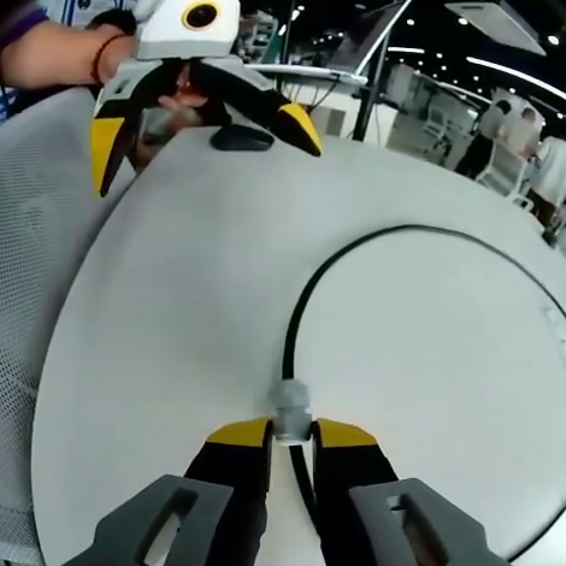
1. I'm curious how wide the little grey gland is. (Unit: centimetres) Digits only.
1.6
